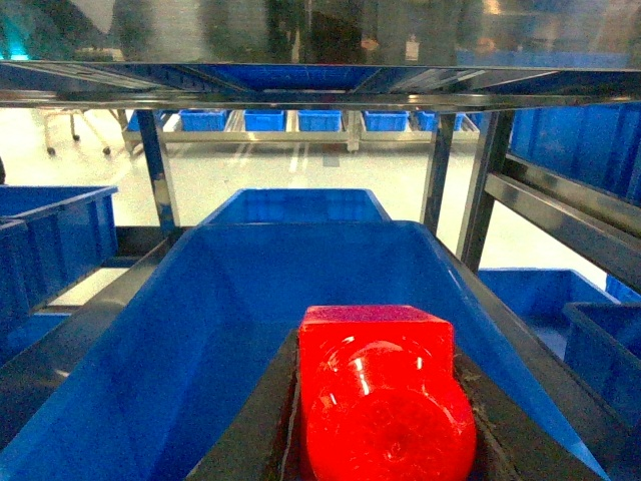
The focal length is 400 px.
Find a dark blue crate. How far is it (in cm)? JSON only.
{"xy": [247, 205], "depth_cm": 100.2}
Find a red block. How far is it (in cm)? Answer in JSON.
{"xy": [388, 416], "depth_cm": 6.4}
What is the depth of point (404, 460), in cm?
6.4
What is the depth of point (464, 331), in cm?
37.5
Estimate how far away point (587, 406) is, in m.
0.424
